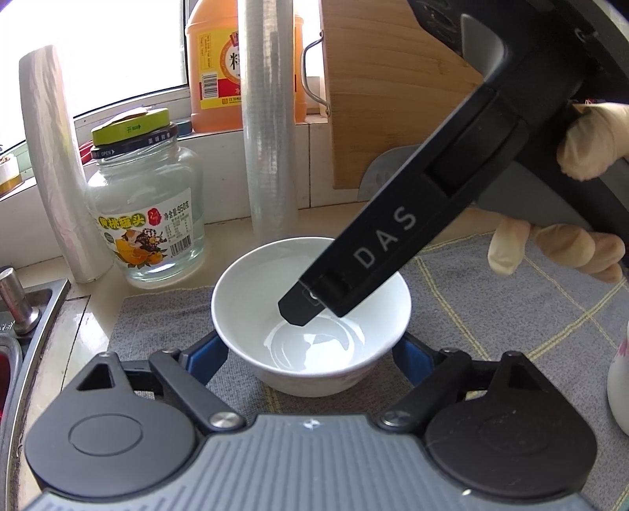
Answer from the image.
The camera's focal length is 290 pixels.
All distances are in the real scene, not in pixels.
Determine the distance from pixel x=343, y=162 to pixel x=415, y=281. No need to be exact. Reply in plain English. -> As the crow flies, pixel x=343, y=162 to pixel x=415, y=281 is 15 cm.
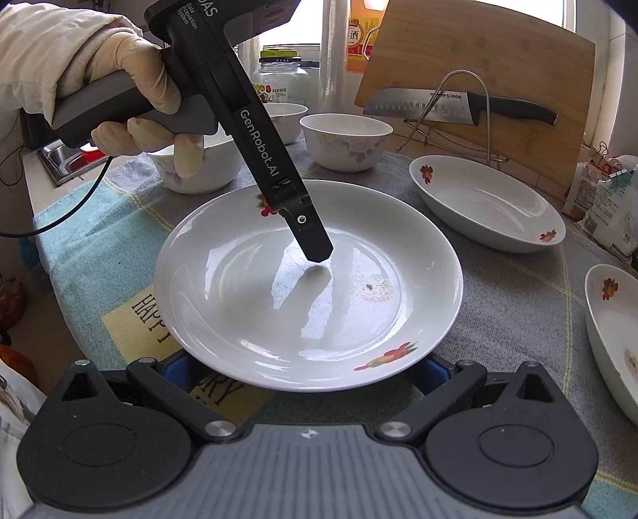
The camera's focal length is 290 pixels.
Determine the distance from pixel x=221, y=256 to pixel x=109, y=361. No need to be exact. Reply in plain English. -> As the crow flies, pixel x=221, y=256 to pixel x=109, y=361 is 10 cm.
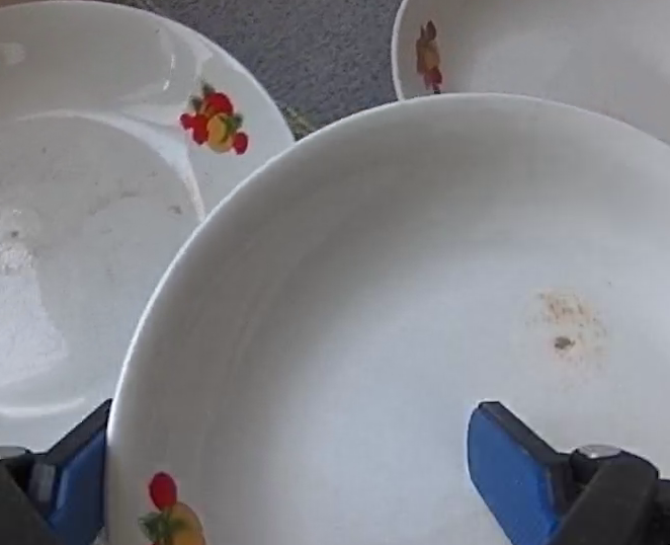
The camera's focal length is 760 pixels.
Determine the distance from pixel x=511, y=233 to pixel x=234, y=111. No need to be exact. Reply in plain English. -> As the crow flies, pixel x=511, y=233 to pixel x=234, y=111 is 11 cm.
